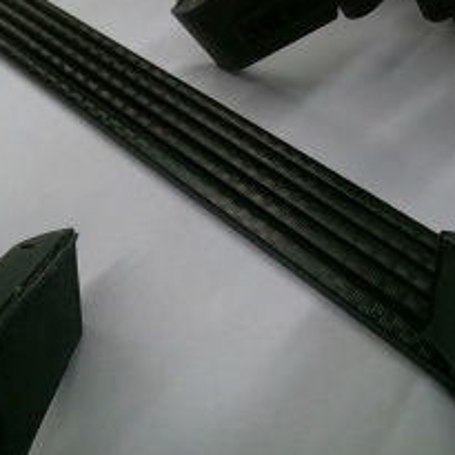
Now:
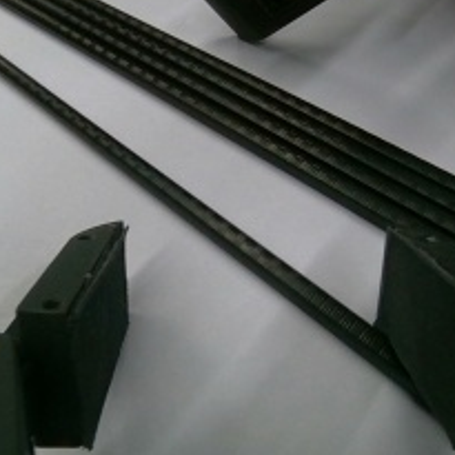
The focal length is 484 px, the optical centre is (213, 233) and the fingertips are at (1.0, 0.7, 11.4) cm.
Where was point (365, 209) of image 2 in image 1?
[332, 261]
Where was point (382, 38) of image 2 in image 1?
[366, 75]
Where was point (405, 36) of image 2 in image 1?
[389, 75]
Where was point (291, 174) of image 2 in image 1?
[258, 218]
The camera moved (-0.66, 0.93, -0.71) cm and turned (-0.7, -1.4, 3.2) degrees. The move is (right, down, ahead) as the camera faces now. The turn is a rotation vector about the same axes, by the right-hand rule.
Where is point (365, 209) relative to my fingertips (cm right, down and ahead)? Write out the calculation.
Match in image 1: (332, 261)
Lens distortion: small
Without the rotation = (332, 261) rotated by (0.7, 1.4, -3.2) degrees = (346, 248)
Parallax in y = 248 - 209 = 39 px
Pixels from centre = 248 - 233 = 15 px
Depth = (focal length × move down - pixels from centre × move ahead) / parallax = (484 × 0.93 - 15 × (-0.71)) / 39 = (450.12 - (-10.65)) / 39 = 460.77 / 39 = 11.8 cm
Right of the camera = (x - centre x) × depth / focal length = (365 - 213) × 11.8 / 484 = 3.7 cm
Down from the camera = (y - centre y) × depth / focal length = (209 - 233) × 11.8 / 484 = -0.6 cm
From the fingertips = (right, down, depth) - fingertips = (3.7, -0.6, 11.8) - (1.0, 0.7, 11.4) = (2.7, -1.3, 0.4) cm
Between the fingers? maybe
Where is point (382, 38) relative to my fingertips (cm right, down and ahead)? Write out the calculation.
Match in image 1: (366, 75)
Lens distortion: small
Without the rotation = (366, 75) rotated by (0.7, 1.4, -3.2) degrees = (370, 58)
Parallax in y = 58 - 38 = 20 px
Pixels from centre = 58 - 233 = -175 px
Depth = (focal length × move down - pixels from centre × move ahead) / parallax = (484 × 0.93 - (-175) × (-0.71)) / 20 = (450.12 - 124.25) / 20 = 325.87 / 20 = 16.3 cm
Right of the camera = (x - centre x) × depth / focal length = (382 - 213) × 16.3 / 484 = 5.7 cm
Down from the camera = (y - centre y) × depth / focal length = (38 - 233) × 16.3 / 484 = -6.6 cm
From the fingertips = (right, down, depth) - fingertips = (5.7, -6.6, 16.3) - (1.0, 0.7, 11.4) = (4.7, -7.3, 4.9) cm
Between the fingers? no
